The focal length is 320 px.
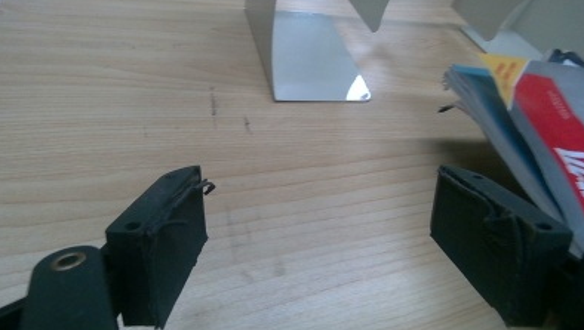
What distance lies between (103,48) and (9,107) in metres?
0.077

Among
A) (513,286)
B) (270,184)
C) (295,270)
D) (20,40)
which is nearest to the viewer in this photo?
(513,286)

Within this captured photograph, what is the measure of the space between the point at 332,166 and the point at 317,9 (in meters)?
0.214

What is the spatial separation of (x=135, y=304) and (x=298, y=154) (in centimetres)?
15.4

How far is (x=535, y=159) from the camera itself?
16.5 cm

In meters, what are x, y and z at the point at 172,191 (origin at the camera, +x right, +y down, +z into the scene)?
(-0.029, 0.007, 0.079)

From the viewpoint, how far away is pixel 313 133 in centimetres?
22.6

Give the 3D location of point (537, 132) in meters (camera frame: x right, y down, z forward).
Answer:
(0.127, -0.017, 0.168)

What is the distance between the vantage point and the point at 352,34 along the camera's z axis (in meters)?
0.326

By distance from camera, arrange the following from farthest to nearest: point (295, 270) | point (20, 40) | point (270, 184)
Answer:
point (20, 40), point (270, 184), point (295, 270)

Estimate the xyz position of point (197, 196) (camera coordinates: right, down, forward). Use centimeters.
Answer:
(-2.5, 0.8, 8.6)

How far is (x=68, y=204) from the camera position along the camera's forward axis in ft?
0.519

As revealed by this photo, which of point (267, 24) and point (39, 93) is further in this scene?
point (267, 24)

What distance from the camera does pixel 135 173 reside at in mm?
177

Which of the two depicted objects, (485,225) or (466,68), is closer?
(485,225)

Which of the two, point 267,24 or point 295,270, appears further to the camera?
point 267,24

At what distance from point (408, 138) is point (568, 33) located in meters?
0.277

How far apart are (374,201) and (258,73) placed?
0.442 feet

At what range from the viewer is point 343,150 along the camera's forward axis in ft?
0.731

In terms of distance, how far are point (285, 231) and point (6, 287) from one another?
0.411ft

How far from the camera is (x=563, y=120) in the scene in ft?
0.612

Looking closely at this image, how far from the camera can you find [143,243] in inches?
2.49

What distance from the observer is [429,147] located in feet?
0.799
